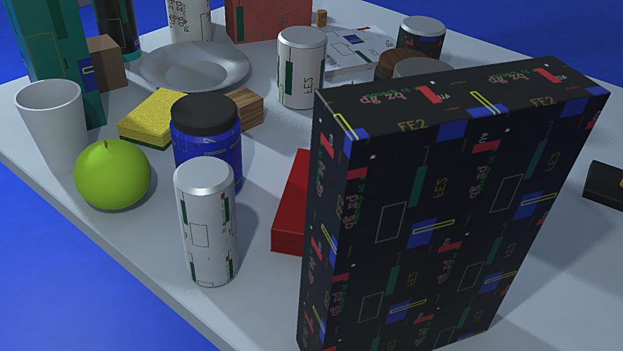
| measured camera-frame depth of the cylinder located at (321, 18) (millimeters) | 999 |
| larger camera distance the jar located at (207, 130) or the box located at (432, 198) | jar |
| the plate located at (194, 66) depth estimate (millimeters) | 844 |
